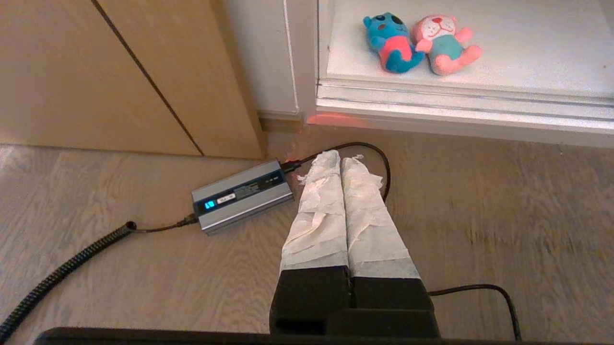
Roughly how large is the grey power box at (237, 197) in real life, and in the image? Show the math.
True size ≈ 21.8 cm
Endpoints: (196, 214), (285, 178)
Size in the image = √((285 − 196)² + (214 − 178)²) = 96 px
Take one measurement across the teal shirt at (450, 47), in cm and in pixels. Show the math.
True size ≈ 7.3 cm
Endpoints: (432, 47), (462, 47)
Size in the image = 462 − 432 = 30 px
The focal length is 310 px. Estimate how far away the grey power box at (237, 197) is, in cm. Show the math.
Depth = focal length × true size ÷ size in the image = 310 × 21.8 ÷ 96 = 70.4 cm
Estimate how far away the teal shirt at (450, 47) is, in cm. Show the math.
Depth = focal length × true size ÷ size in the image = 310 × 7.3 ÷ 30 = 75.4 cm
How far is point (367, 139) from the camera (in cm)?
83.6
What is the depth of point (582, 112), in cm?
76.7
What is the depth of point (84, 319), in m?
0.672
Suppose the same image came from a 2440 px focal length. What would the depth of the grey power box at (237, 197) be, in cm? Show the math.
Depth = focal length × true size ÷ size in the image = 2440 × 21.8 ÷ 96 = 554.1 cm
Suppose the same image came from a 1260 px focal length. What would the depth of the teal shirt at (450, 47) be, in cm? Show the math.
Depth = focal length × true size ÷ size in the image = 1260 × 7.3 ÷ 30 = 306.6 cm
